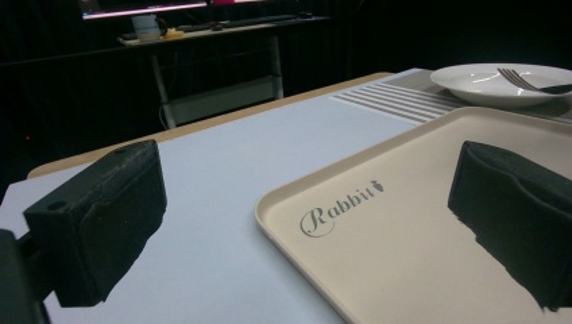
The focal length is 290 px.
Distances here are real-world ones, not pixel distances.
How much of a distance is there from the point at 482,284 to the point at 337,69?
6.476 feet

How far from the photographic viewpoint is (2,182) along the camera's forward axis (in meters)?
1.105

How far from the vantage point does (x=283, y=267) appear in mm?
221

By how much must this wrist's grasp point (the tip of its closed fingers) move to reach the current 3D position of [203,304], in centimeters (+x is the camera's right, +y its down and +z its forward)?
(-6.7, 9.5, 8.7)

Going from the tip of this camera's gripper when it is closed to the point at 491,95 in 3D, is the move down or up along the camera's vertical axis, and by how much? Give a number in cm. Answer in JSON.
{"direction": "up", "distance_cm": 9.9}

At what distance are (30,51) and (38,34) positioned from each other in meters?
0.099

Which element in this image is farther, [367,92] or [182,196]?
[367,92]

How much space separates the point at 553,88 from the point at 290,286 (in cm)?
52.0

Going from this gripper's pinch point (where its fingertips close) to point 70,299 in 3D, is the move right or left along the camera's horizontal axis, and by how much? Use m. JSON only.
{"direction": "left", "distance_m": 0.057}

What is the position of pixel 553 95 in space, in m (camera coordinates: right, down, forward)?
(0.357, -0.089, 0.388)

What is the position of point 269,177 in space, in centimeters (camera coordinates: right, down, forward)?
(-2.0, 1.7, 33.7)

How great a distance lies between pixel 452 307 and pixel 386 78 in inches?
22.25

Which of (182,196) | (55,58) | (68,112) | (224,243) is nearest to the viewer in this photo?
(224,243)

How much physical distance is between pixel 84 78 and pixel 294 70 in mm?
1171

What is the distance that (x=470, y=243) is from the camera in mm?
221

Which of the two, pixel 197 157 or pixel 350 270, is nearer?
pixel 350 270

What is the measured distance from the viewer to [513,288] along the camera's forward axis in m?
0.186

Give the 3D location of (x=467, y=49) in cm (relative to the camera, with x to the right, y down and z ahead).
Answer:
(51.9, -32.3, 83.1)

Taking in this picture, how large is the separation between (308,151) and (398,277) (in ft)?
0.692

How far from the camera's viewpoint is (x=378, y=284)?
19.9 centimetres

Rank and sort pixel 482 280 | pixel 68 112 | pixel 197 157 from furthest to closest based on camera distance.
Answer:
1. pixel 68 112
2. pixel 197 157
3. pixel 482 280

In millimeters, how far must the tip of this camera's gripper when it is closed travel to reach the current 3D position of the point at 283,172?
234

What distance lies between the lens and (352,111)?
19.56 inches

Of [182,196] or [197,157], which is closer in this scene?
[182,196]

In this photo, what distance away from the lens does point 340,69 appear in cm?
202.2

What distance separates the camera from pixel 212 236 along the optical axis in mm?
259

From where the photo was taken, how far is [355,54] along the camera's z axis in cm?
151.1
